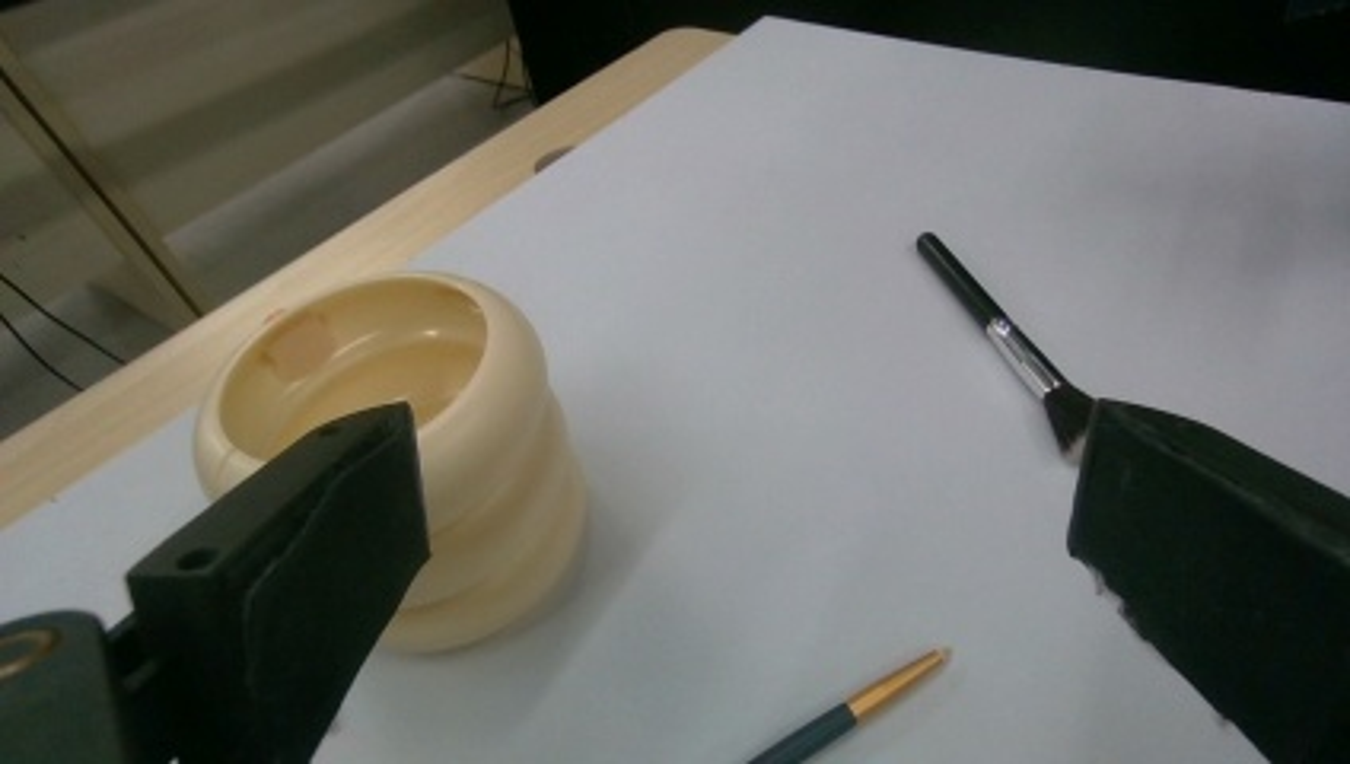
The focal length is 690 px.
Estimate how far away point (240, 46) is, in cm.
126.4
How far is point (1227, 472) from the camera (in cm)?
6.9
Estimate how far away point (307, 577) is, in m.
0.065
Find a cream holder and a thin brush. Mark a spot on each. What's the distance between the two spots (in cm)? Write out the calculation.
Cream holder: at (415, 339), depth: about 24.4 cm
Thin brush: at (1065, 402), depth: about 27.5 cm
Offset across the image: about 24.9 cm
Depth offset = 27.5 - 24.4 = 3.1 cm
Total distance = sqrt(offset across the image^2 + depth offset^2) = sqrt(24.9^2 + 3.1^2) = 25.1 cm
